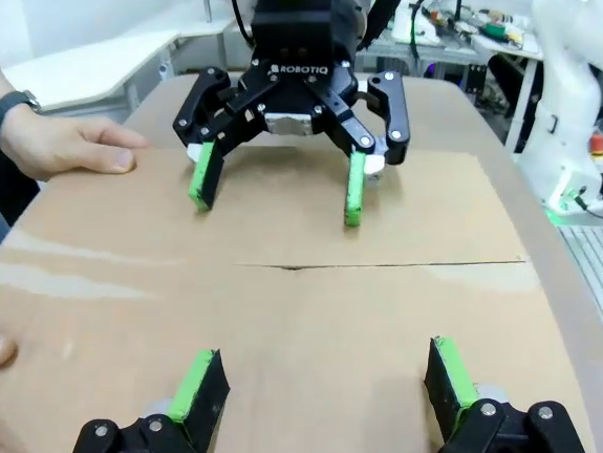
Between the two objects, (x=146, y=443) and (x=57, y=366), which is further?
(x=57, y=366)

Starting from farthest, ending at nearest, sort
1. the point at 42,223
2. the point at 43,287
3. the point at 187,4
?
1. the point at 187,4
2. the point at 42,223
3. the point at 43,287

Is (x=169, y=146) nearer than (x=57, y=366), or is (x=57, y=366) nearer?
(x=57, y=366)

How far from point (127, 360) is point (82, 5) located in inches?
80.24

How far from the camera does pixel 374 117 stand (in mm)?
551

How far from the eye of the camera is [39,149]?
25.9 centimetres

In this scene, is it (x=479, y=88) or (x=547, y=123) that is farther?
(x=479, y=88)

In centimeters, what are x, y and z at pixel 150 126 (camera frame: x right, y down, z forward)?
(-23.2, -15.6, 54.4)

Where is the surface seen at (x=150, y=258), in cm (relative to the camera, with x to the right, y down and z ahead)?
(-8.5, 1.8, 20.4)

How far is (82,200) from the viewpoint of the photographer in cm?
24.5

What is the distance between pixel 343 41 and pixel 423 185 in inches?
4.44

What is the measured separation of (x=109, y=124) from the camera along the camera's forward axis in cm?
29.0

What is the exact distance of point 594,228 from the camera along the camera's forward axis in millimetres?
573

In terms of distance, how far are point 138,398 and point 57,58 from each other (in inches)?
52.99

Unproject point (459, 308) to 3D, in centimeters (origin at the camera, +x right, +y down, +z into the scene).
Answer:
(7.9, 4.1, 17.6)

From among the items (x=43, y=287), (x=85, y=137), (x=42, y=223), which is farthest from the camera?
(x=85, y=137)

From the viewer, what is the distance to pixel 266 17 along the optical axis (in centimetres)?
21.8

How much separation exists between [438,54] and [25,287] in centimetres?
164.9

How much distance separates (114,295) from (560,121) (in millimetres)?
674

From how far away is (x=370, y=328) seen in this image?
169mm

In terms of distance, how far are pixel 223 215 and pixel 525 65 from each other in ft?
6.703

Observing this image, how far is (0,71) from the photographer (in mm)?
279

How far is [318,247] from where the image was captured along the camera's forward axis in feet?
0.686
